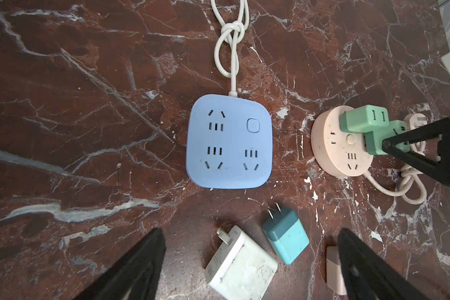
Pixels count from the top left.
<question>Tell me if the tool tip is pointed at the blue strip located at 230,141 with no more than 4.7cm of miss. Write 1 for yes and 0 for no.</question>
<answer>1</answer>
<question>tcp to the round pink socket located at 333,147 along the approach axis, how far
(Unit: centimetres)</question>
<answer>About 16.4cm</answer>
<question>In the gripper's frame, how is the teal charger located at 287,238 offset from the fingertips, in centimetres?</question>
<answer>Right: 4.2cm, then down: 11.0cm, then forward: 8.0cm</answer>
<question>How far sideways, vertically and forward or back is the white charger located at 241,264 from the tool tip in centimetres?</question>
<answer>Left: 1.0cm, then down: 10.6cm, then forward: 5.2cm</answer>
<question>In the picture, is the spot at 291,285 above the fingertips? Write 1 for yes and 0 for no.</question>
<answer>0</answer>
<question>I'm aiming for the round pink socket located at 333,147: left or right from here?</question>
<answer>Right</answer>
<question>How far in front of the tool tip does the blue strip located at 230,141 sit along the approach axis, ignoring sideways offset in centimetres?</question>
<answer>About 12.1cm</answer>
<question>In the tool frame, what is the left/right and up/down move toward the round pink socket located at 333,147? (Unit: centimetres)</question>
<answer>Right: 11.7cm, then down: 4.5cm</answer>
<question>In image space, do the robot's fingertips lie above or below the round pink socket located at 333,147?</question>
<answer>Below</answer>
